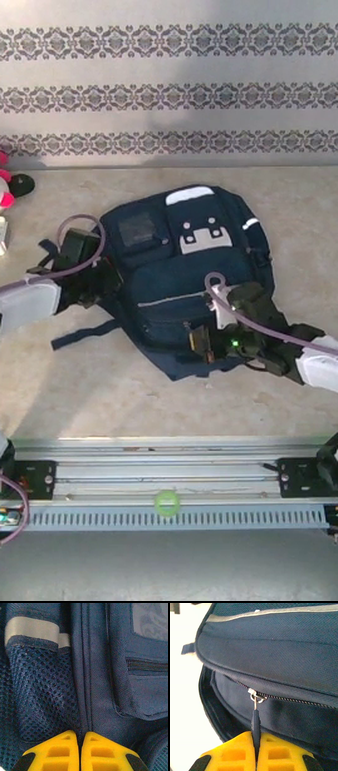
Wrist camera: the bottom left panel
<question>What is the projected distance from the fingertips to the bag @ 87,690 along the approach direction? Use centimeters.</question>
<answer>1.7 centimeters.</answer>
